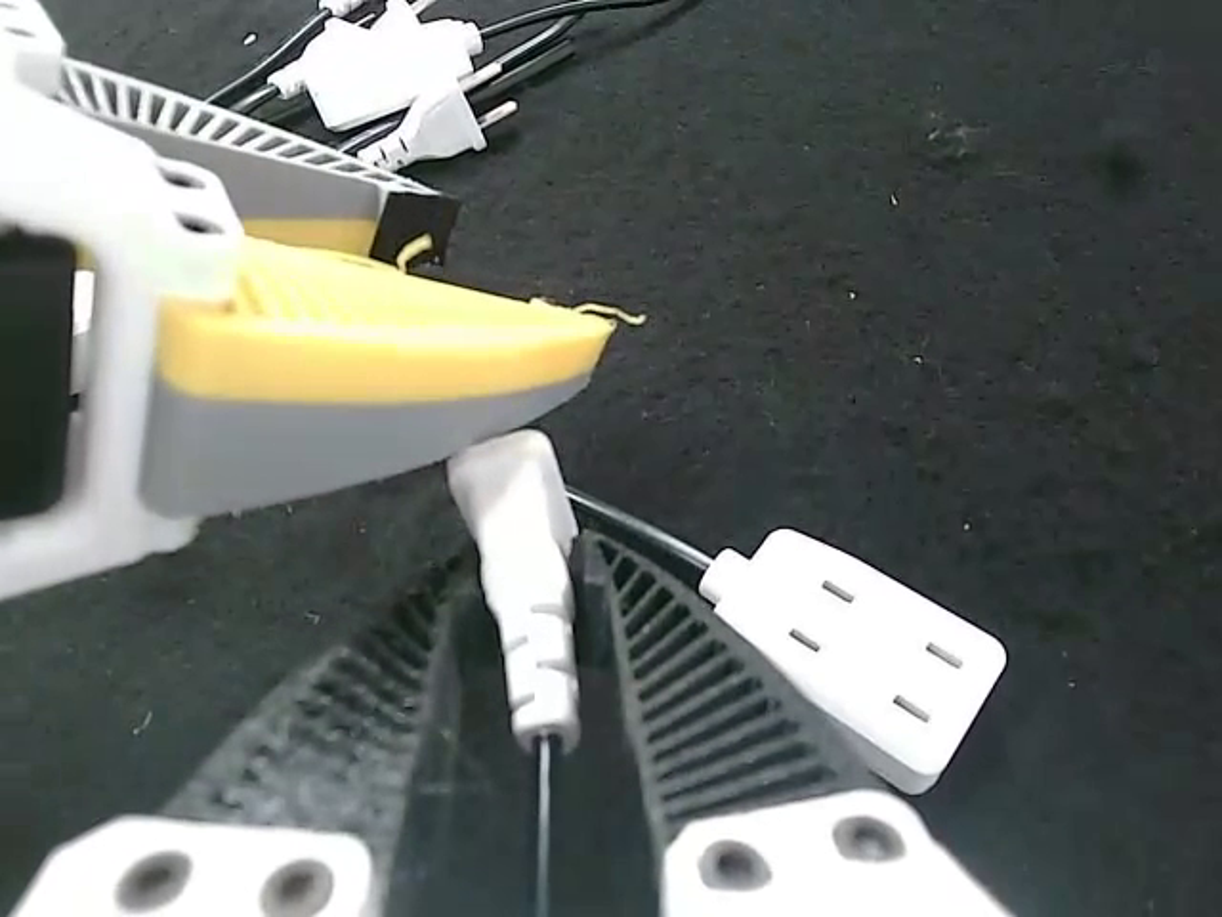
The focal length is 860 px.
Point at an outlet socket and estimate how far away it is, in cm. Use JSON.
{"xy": [860, 650], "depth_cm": 16.2}
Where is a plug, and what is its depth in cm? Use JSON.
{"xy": [512, 507], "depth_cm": 12.0}
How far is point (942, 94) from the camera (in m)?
0.28
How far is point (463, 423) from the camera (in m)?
0.10
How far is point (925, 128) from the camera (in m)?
0.27
